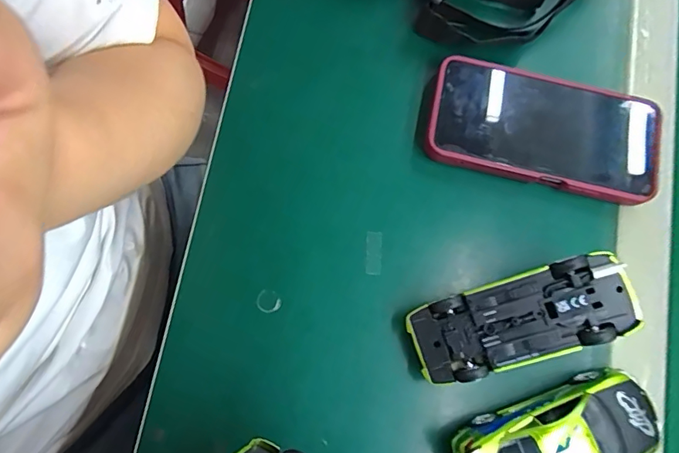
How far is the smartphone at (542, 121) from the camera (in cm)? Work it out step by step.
Opposite edges: (427, 103), (659, 158)
True span across the view ≈ 17.4 cm
Span in the image = √((659 − 427)² + (158 − 103)²) = 238 px
Focal length ≈ 460 px
Depth = focal length × true span / span in the image = 460 × 17.4 / 238 = 33.6 cm
